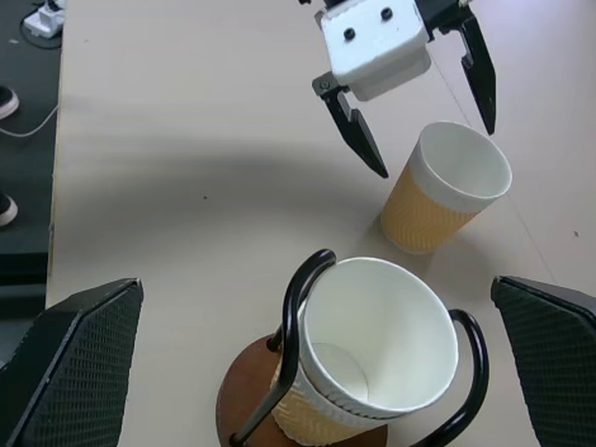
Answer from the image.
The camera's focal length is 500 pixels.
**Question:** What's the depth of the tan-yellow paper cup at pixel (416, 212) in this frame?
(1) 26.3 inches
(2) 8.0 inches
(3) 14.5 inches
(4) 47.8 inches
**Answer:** 3

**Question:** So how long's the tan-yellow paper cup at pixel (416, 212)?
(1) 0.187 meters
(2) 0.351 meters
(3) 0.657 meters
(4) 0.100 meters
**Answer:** 4

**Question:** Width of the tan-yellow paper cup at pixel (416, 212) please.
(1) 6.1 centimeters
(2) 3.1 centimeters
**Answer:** 1

